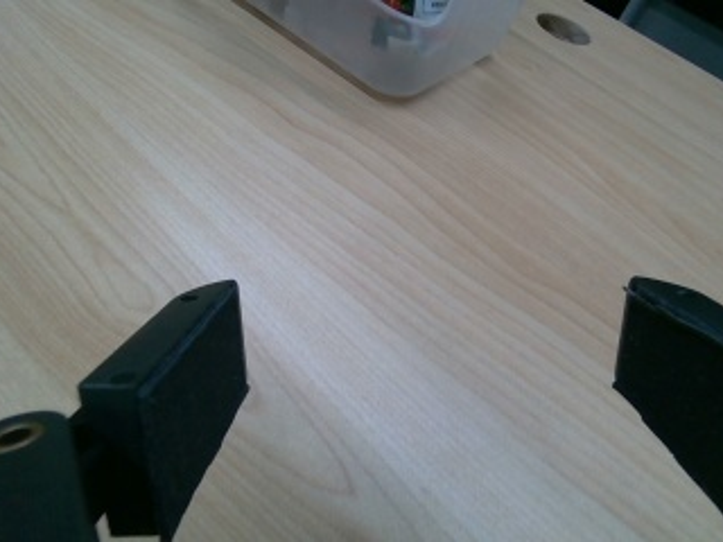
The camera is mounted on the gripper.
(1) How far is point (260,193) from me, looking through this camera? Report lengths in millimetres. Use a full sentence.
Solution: Point (260,193) appears at a camera distance of 213 mm.
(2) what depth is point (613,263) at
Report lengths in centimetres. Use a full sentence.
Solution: Looking through the camera, point (613,263) is about 23.5 cm away.
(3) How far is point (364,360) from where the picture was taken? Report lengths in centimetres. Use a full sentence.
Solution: The depth of point (364,360) is 17.5 cm.
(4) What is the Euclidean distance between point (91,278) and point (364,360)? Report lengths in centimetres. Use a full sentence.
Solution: Going straight from point (91,278) to point (364,360) covers 9.8 cm.
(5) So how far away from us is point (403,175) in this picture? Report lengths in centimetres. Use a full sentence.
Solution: The range from the camera to point (403,175) is 24.0 cm.
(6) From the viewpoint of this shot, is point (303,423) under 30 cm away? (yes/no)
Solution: yes
